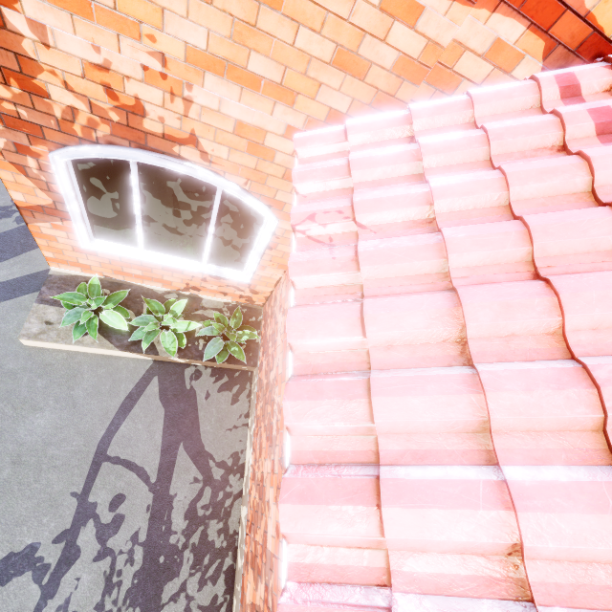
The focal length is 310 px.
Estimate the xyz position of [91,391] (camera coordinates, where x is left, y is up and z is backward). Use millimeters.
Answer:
(2740, -1093, -3906)

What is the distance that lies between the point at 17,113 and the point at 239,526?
15.5 ft

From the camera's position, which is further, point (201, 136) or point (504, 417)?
point (201, 136)

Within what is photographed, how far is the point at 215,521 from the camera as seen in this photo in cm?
382

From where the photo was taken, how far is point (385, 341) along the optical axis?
1.44m

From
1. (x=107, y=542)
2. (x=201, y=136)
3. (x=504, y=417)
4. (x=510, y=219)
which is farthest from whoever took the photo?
(x=107, y=542)

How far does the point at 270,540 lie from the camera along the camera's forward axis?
284 cm

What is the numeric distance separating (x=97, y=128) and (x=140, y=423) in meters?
3.34

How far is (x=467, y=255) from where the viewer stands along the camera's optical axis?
4.95 feet

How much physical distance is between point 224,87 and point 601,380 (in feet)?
8.62

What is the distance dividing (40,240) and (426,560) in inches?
182

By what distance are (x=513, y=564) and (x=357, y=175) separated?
199 cm

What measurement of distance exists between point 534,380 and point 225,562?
420 centimetres

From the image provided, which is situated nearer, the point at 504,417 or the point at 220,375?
the point at 504,417

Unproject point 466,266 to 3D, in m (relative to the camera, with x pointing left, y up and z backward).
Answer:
(-0.80, 0.20, -1.53)

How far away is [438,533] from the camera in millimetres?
1055

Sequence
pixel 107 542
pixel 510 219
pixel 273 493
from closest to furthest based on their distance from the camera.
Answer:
pixel 510 219, pixel 273 493, pixel 107 542

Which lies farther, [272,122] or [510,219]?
[272,122]

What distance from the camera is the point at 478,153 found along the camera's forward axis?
1.83m

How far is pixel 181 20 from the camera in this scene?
5.91 ft

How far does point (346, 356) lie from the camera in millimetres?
1500

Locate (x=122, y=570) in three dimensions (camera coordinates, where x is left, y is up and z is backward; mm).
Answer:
(1991, -2874, -3326)

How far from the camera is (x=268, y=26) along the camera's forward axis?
71.8 inches
